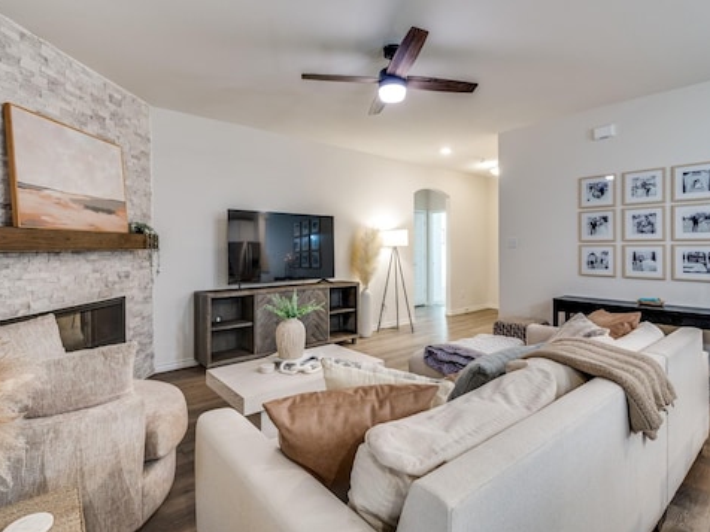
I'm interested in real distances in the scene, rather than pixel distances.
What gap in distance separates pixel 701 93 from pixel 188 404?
4902 mm

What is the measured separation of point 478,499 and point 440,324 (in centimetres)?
553

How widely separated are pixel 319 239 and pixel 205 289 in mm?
1480

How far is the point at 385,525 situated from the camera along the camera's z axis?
873 mm

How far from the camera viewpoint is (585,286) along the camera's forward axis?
13.2ft

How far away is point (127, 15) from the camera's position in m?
2.18

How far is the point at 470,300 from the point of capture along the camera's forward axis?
723 cm

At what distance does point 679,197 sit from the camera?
342 centimetres

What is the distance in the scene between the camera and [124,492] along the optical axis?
1.63 meters

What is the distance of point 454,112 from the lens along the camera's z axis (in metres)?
3.79

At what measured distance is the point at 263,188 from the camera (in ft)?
14.8

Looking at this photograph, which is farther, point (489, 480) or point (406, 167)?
point (406, 167)

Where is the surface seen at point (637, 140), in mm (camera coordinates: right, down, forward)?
(2612, -1167, 3593)

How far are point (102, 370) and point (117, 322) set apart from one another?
2.02 m

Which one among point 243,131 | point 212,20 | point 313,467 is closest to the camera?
point 313,467

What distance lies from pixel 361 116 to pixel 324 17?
1723 mm

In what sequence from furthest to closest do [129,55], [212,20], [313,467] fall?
[129,55]
[212,20]
[313,467]

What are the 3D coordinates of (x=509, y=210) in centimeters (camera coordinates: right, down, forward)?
(178, -65, 452)

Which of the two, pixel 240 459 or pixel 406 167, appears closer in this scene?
pixel 240 459

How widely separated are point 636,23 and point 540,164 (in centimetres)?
199

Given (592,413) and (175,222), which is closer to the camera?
(592,413)

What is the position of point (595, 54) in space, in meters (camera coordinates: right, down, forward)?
(1.69, -1.49, 2.69)

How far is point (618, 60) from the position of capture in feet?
9.14
